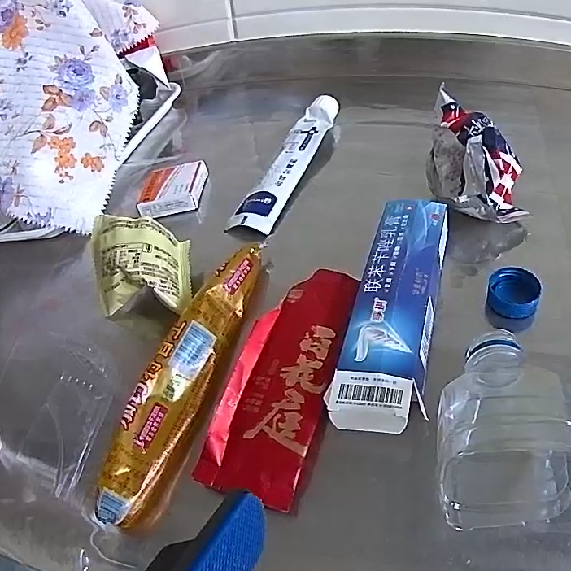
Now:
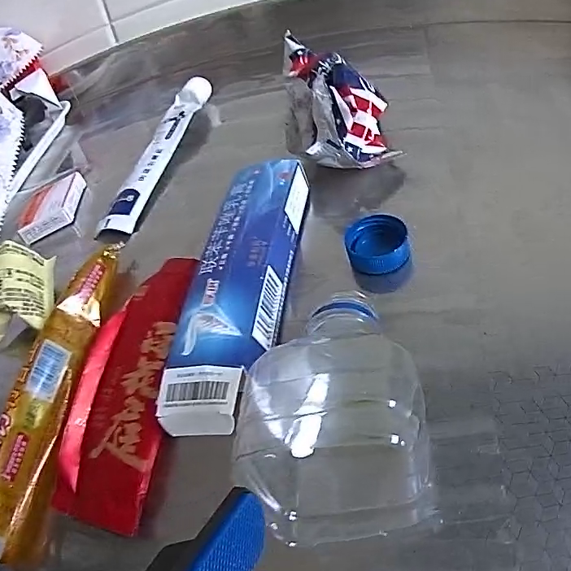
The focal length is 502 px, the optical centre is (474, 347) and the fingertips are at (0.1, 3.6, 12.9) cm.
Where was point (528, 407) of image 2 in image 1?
out of view
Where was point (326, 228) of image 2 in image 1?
[454, 267]
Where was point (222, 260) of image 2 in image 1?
[387, 284]
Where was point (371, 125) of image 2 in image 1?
[508, 186]
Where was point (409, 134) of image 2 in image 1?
[530, 195]
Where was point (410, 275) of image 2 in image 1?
[534, 321]
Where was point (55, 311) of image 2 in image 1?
[202, 296]
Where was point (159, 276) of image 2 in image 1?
[312, 283]
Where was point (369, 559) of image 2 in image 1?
[505, 543]
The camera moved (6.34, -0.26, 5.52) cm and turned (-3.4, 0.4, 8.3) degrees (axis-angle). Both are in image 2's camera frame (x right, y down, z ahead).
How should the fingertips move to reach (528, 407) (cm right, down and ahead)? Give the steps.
In image 1: out of view, so can't triangulate
Estimated depth ≈ 20.6 cm
Right of the camera = (x - centre x) * depth / focal length = (528 - 474) * 20.6 / 502 = 2.2 cm
Down from the camera = (y - centre y) * depth / focal length = (407 - 347) * 20.6 / 502 = 2.5 cm
From the fingertips = (right, down, depth) - fingertips = (2.2, 2.5, 20.6) - (0.1, 3.6, 12.9) = (2.1, -1.1, 7.7) cm
Would closing now pinch that exact spot? no
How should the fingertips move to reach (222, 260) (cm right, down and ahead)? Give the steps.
In image 1: (387, 284)
Lens distortion: too large to triangulate
Estimated depth ≈ 21.3 cm
Right of the camera ≈ -11.9 cm
Down from the camera ≈ -4.1 cm
From the fingertips = (right, down, depth) - fingertips = (-11.9, -4.1, 21.3) - (0.1, 3.6, 12.9) = (-12.0, -7.7, 8.4) cm
Would closing now pinch that exact spot? no
